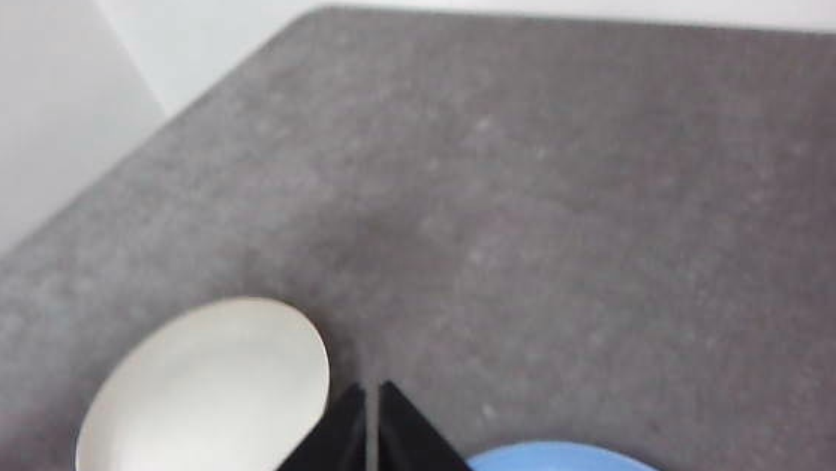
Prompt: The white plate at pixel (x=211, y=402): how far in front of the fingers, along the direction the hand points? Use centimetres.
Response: 34.3 centimetres

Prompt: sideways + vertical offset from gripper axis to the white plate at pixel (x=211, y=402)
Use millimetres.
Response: left 122 millimetres / down 234 millimetres

